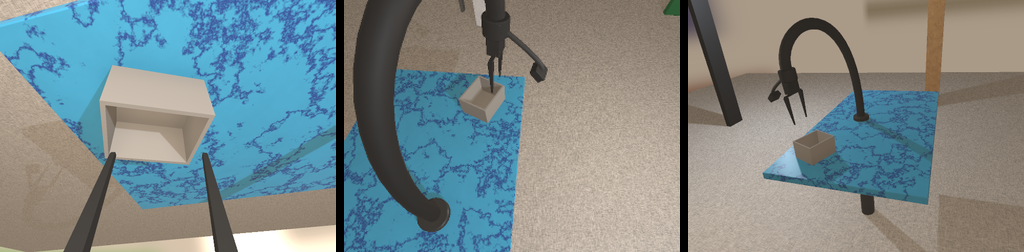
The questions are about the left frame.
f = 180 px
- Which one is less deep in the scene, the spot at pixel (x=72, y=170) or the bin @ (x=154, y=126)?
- the bin @ (x=154, y=126)
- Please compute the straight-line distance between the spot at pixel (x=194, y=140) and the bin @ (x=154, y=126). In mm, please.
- 95 mm
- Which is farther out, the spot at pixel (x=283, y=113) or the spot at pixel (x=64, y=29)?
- the spot at pixel (x=283, y=113)
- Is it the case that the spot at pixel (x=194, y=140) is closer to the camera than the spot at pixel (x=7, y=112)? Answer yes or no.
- yes
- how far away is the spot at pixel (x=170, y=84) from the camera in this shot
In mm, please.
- 240 mm
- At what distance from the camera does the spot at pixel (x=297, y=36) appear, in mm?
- 226 mm
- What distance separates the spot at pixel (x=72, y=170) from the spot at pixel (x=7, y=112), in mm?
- 768 mm
